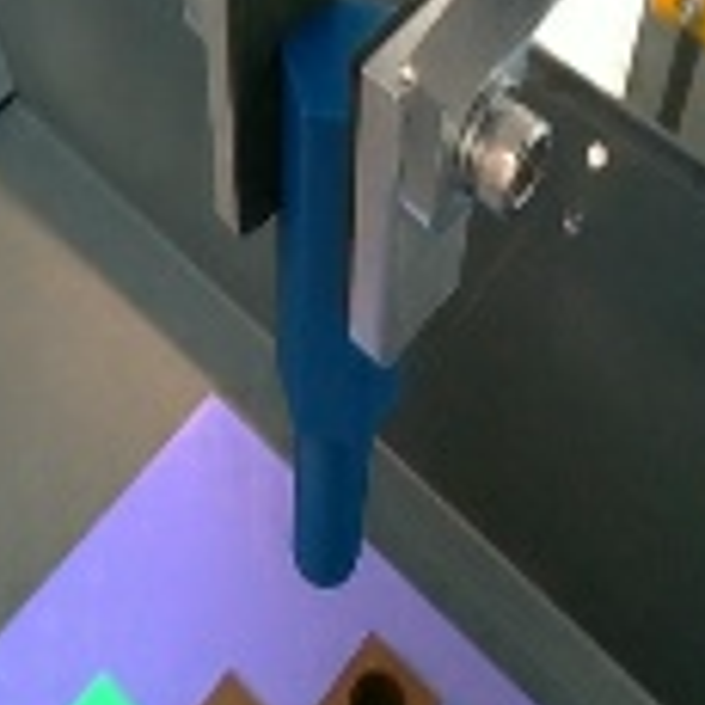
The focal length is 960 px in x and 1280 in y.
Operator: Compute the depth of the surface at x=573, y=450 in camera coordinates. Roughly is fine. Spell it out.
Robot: Thirty-seven centimetres.
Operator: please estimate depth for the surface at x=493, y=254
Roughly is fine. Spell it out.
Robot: Thirty-seven centimetres.
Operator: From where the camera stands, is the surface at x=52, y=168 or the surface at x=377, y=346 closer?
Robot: The surface at x=377, y=346.
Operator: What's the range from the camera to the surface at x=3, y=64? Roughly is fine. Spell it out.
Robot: Fifty-three centimetres.
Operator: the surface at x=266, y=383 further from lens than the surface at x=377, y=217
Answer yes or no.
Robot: Yes.
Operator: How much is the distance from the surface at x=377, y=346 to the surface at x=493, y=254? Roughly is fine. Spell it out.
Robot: Twenty-three centimetres.
